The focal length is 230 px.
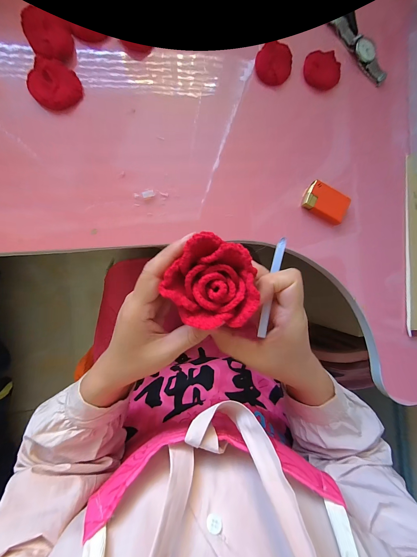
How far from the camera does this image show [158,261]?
0.583ft

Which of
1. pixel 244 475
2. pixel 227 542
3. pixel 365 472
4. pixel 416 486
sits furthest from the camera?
pixel 416 486

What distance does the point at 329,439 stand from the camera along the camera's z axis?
0.261m

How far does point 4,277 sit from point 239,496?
3.207 feet

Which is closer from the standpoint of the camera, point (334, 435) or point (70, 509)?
point (70, 509)

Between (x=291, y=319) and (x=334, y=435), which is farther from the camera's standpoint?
(x=334, y=435)

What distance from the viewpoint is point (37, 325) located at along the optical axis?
2.955 ft

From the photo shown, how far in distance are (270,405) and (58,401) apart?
32.0cm

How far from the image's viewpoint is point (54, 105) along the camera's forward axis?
255 millimetres

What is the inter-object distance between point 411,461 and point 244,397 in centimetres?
96.8

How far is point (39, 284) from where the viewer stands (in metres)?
0.894

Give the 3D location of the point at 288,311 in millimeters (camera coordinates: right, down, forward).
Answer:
(66, 27, 189)

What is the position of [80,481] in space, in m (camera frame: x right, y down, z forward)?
(-0.131, 0.208, 0.232)

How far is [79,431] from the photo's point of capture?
0.241 m

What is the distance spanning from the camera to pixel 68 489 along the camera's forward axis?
0.734ft

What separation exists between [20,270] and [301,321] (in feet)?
3.313

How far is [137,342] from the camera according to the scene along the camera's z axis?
0.630ft

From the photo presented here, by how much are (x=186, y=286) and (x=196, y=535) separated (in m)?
0.182

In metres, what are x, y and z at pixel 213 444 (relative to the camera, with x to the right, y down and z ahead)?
(0.004, 0.140, 0.191)

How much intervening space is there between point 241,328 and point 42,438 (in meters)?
0.240

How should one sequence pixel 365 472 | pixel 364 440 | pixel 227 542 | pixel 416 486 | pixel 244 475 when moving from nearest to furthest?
pixel 227 542, pixel 244 475, pixel 365 472, pixel 364 440, pixel 416 486

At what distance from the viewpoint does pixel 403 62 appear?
1.120 feet
